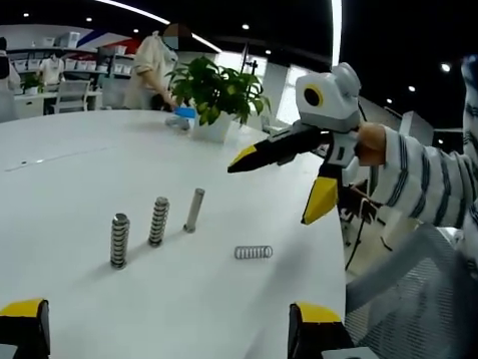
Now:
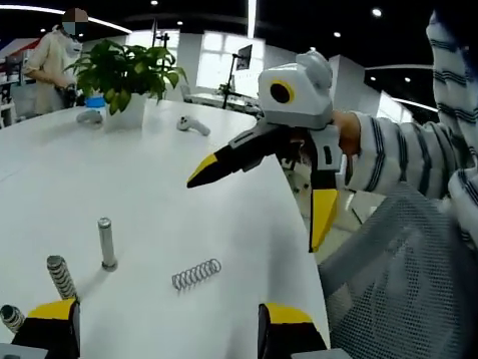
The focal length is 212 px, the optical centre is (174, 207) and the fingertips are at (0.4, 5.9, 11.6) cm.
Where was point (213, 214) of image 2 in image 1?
[274, 217]
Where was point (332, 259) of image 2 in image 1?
[359, 280]
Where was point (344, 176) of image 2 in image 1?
[368, 187]
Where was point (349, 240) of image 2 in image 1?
[374, 264]
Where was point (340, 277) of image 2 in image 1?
[363, 297]
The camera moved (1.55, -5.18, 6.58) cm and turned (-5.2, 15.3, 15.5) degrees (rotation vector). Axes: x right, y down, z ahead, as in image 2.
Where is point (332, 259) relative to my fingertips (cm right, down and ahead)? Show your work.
Same point in image 1: (359, 280)
Lens distortion: too large to triangulate
Estimated depth ≈ 21.6 cm
Right of the camera ≈ 20.7 cm
Down from the camera ≈ 6.8 cm
Offset = (right, down, depth) - fingertips = (20.7, 6.8, 21.6) - (0.4, 5.9, 11.6) = (20.3, 0.9, 10.0) cm
Is that point where the fingertips would close? no
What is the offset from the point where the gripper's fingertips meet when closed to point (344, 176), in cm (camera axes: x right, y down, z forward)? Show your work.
Same point in image 1: (368, 187)
Lens distortion: too large to triangulate
Estimated depth ≈ 13.4 cm
Right of the camera ≈ 14.2 cm
Down from the camera ≈ -2.6 cm
Offset = (right, down, depth) - fingertips = (14.2, -2.6, 13.4) - (0.4, 5.9, 11.6) = (13.8, -8.5, 1.8) cm
Is that point where the fingertips would close? no
